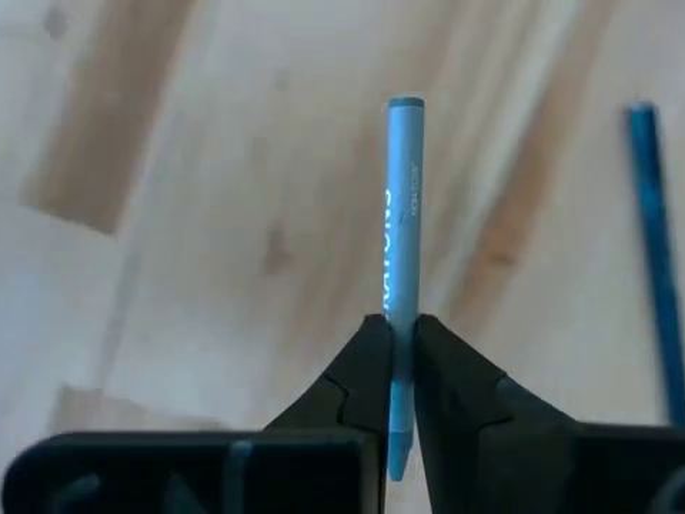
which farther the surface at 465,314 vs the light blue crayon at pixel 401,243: The surface at 465,314
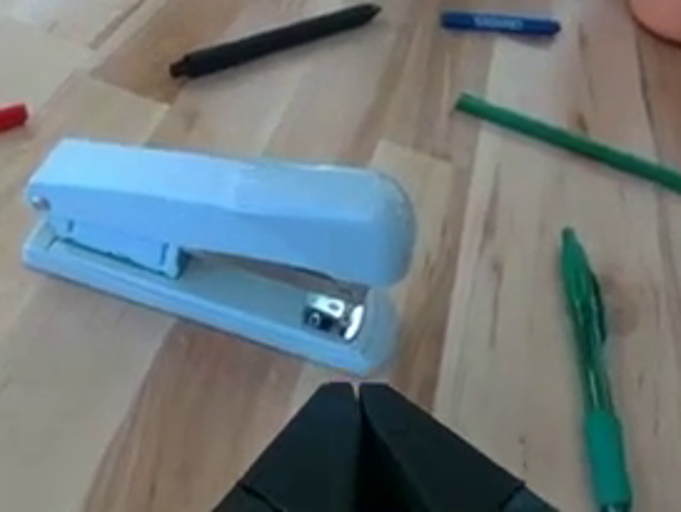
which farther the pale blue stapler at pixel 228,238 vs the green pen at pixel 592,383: The green pen
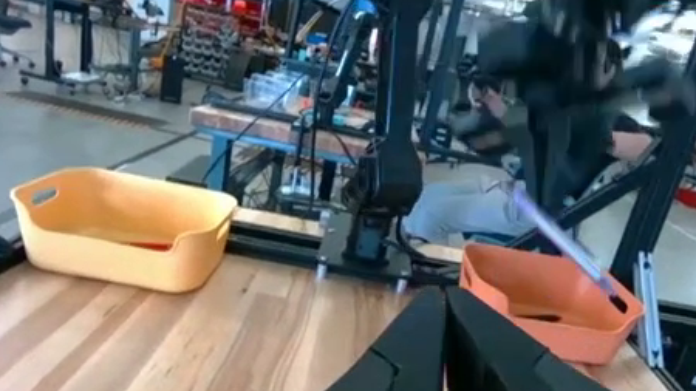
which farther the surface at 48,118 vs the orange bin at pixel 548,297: The surface at 48,118
